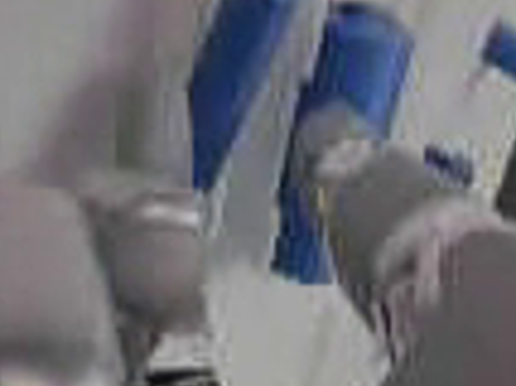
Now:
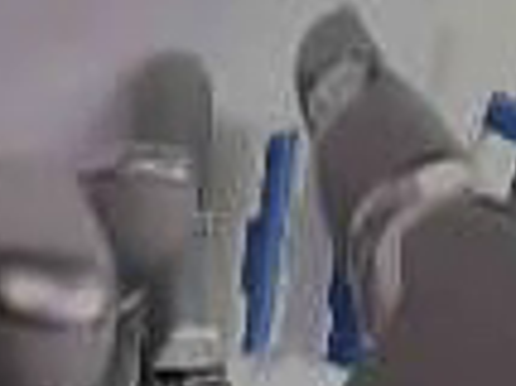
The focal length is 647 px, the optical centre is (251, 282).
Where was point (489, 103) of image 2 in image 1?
[490, 31]
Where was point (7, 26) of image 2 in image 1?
out of view
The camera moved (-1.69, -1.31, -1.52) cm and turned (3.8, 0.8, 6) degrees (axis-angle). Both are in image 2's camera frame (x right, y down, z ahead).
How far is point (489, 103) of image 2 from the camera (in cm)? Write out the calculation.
Same point in image 1: (490, 31)
Lens distortion: too large to triangulate
Estimated depth ~ 27.5 cm
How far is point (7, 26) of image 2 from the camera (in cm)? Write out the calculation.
Same point in image 1: out of view, so can't triangulate
Estimated depth ~ 10.5 cm
